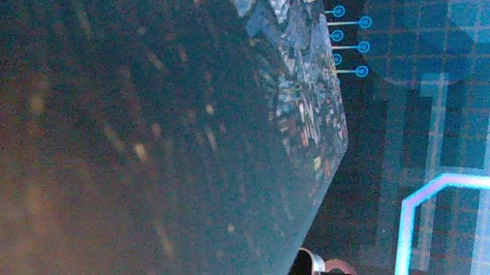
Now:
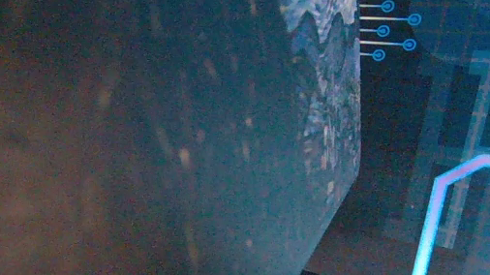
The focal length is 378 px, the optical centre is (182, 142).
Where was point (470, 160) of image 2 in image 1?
[433, 180]
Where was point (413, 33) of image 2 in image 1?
[364, 60]
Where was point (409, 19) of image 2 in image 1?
[358, 47]
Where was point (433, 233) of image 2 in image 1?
[407, 256]
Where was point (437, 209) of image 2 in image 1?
[408, 232]
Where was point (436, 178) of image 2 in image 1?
[403, 201]
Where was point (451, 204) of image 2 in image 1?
[421, 226]
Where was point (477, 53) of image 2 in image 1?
[427, 76]
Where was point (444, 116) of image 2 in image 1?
[404, 139]
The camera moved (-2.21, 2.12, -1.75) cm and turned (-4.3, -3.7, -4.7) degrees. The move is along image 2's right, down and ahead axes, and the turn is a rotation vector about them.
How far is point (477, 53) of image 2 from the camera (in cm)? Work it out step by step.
In image 1: (427, 76)
Lens distortion: too large to triangulate
Depth by eye ≈ 53.0 cm
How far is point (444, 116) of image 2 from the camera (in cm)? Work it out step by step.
In image 1: (404, 139)
Lens distortion: small
With the camera's turn undone = (404, 139) rotated by (4.3, 3.7, 4.7) degrees = (439, 130)
Parallax in y = 130 − 116 = 14 px
Pixels from centre = 130 − 142 = -12 px
Depth = (focal length × move down − pixels from centre × move ahead) / parallax = (378 × 2.12 − (-12) × (-1.75)) / 14 = (801.36 − 21) / 14 = 780.36 / 14 = 55.7 cm
